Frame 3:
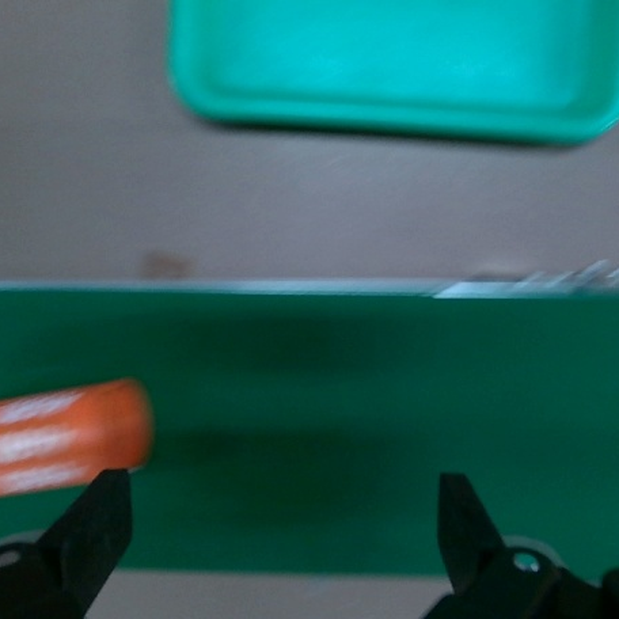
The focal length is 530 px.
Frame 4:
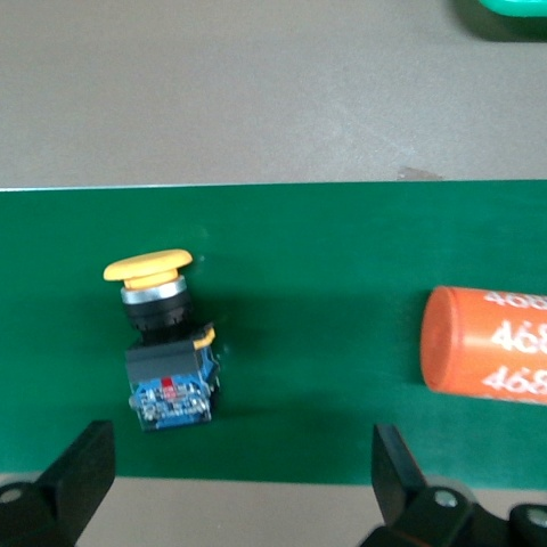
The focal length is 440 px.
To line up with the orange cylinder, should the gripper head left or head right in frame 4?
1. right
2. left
1
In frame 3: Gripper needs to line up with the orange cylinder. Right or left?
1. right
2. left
2
